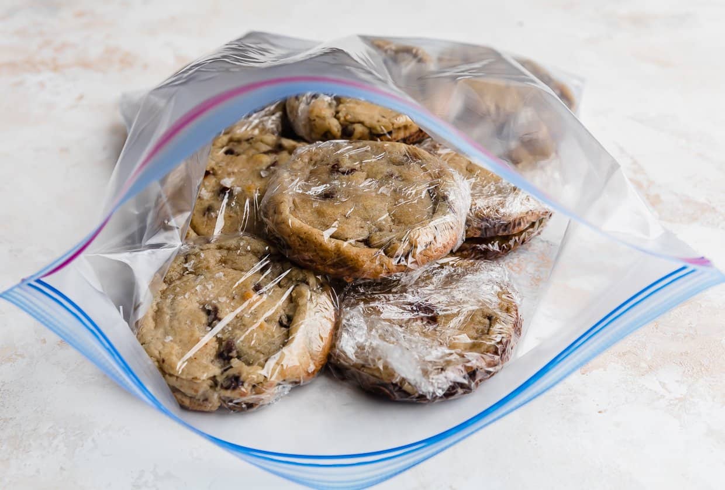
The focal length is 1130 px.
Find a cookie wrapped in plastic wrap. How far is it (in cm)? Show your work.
Position in the image: (365, 209)
Edges: (262, 207), (468, 209)
Span in the image = sqrt((468 - 262)**2 + (209 - 207)**2) = 206 px
Actual span ~ 8.3 cm
Distance = focal length * actual span / span in the image = 1130 * 8.3 / 206 = 45.5 cm
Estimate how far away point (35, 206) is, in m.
0.534
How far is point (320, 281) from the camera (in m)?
0.448
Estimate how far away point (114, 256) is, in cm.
45.4
